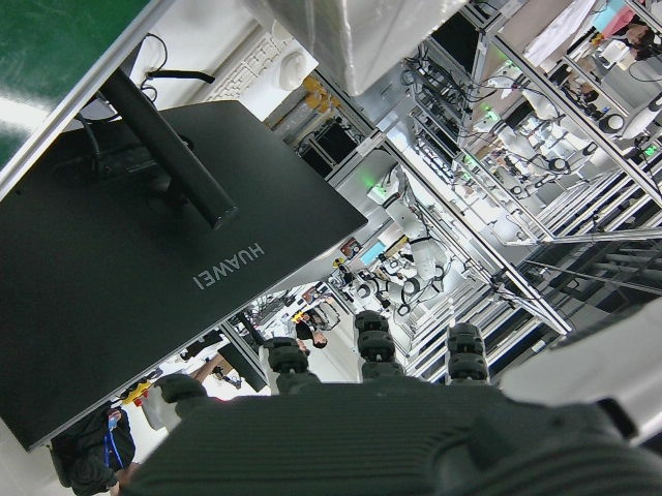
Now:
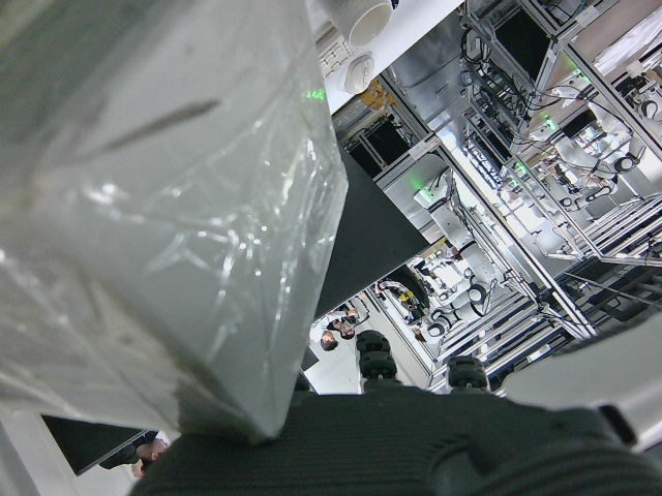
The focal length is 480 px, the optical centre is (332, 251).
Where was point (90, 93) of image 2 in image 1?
out of view
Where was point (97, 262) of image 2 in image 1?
out of view
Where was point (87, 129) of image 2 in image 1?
out of view
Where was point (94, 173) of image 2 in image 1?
out of view
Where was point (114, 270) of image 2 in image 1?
out of view
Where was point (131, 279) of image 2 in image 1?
out of view
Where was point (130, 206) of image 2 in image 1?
out of view
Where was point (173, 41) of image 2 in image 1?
out of view
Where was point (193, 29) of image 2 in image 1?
out of view
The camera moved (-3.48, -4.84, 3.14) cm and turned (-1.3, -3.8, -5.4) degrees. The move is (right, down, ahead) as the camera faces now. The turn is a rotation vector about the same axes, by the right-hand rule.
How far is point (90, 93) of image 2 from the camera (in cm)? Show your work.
Same point in image 1: out of view, so can't triangulate
Depth by eye ≈ 8.3 cm
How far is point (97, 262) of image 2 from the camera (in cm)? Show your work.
Same point in image 1: out of view, so can't triangulate
Depth by eye ≈ 7.5 cm
